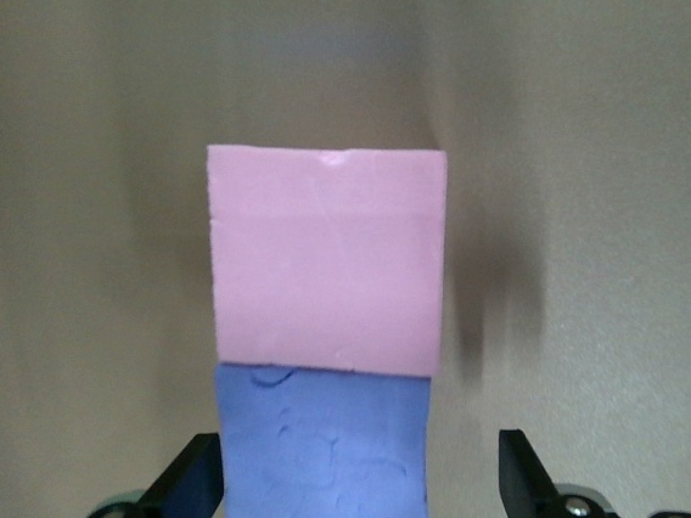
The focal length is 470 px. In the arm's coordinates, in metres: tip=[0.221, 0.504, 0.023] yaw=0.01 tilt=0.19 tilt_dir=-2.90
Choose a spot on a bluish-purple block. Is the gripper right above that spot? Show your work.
Bluish-purple block: pixel (322, 446)
Spot straight below the gripper: (361, 437)
Offset right in the image ≈ -0.003 m
Offset up in the image ≈ 0.013 m
Image right, in the arm's axes = (cos(yaw), sin(yaw)) = (cos(0.01), sin(0.01)) = (1.000, 0.010)
Image up, in the arm's axes = (-sin(yaw), cos(yaw)) = (-0.010, 1.000)
Move = offset right · image right + offset up · image up = -0.003 · (1.000, 0.010) + 0.013 · (-0.010, 1.000) = (-0.003, 0.013) m
Goal = tip + move = (0.221, 0.504) + (-0.003, 0.013) = (0.218, 0.517) m
Distance to move = √((-0.003)² + 0.013²) = 0.013 m
Lined up (within 0.02 m)? 0.013 < 0.02, so yes
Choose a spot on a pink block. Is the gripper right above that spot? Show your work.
Pink block: pixel (329, 236)
Spot straight below the gripper: (361, 437)
Offset right in the image ≈ 0.001 m
Offset up in the image ≈ 0.073 m
Image right, in the arm's axes = (cos(yaw), sin(yaw)) = (cos(0.01), sin(0.01)) = (1.000, 0.010)
Image up, in the arm's axes = (-sin(yaw), cos(yaw)) = (-0.010, 1.000)
Move = offset right · image right + offset up · image up = 0.001 · (1.000, 0.010) + 0.073 · (-0.010, 1.000) = (0.000, 0.073) m
Goal = tip + move = (0.221, 0.504) + (0.000, 0.073) = (0.221, 0.577) m
Distance to move = √(0.000² + 0.073²) = 0.073 m
Lined up (within 0.02 m)? 0.073 ≥ 0.02, so no
